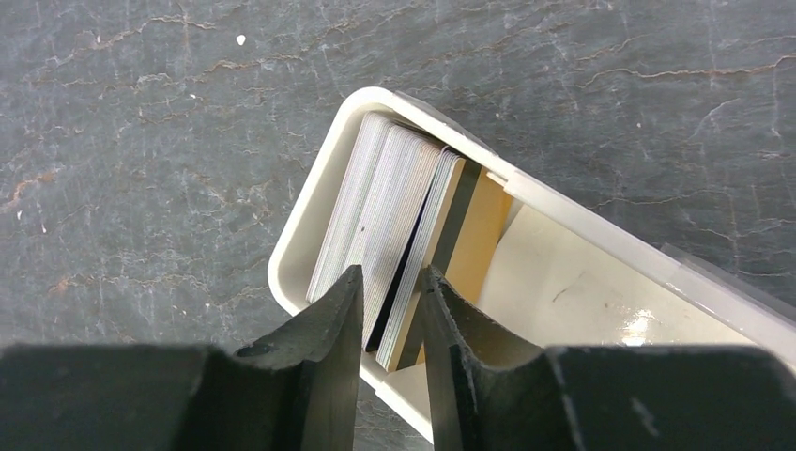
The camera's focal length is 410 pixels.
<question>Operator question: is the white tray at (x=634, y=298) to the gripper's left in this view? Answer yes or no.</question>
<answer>No</answer>
